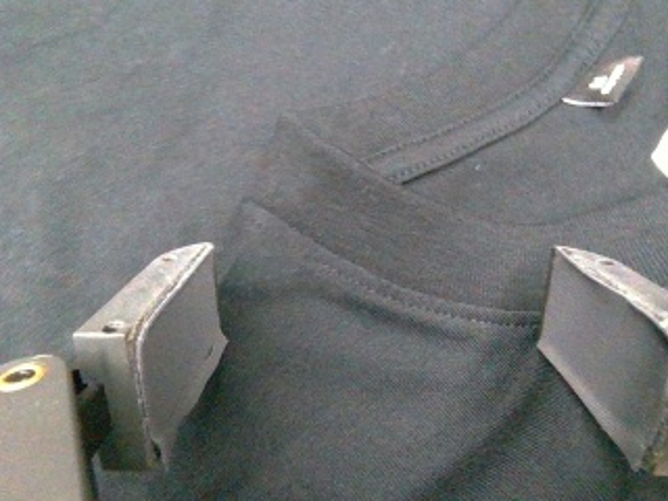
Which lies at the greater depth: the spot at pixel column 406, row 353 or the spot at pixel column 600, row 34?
It would be the spot at pixel column 600, row 34.
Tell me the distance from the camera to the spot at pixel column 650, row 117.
Approximately 12.5 cm.
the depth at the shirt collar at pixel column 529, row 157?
11.6 cm.
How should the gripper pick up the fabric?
Pinch a fold of it gently and lift slowly so it doesn't snag or stretch.
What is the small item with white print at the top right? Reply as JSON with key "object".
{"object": "clothing label"}
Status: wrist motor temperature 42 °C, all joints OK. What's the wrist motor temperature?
The wrist motor temperature is 42 °C.
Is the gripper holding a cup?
No, there is no cup in the gripper.
